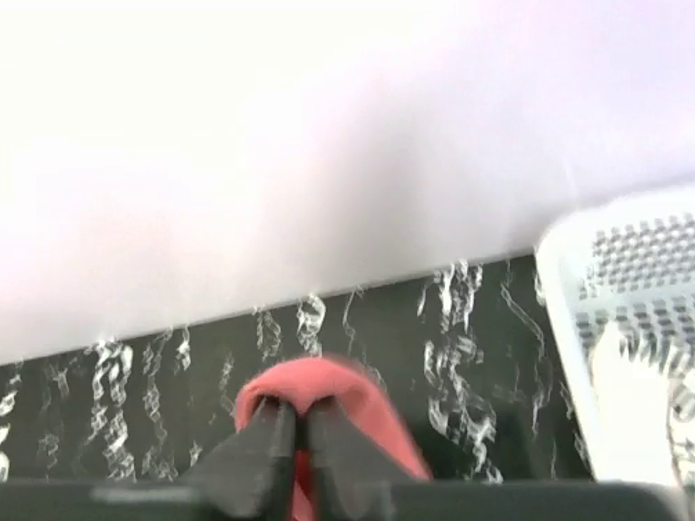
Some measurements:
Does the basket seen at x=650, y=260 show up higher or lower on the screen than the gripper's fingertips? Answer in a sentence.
In the camera image, the basket seen at x=650, y=260 appears higher than the gripper's fingertips.
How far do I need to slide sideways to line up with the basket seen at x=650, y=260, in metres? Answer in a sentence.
To line the gripper up with the basket seen at x=650, y=260, it needs to move 0.27 metres to the right.
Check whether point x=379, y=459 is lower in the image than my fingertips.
Yes.
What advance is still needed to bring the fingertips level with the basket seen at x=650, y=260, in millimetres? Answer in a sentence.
The gripper's remaining advance to be level with the basket seen at x=650, y=260 is 227 millimetres.
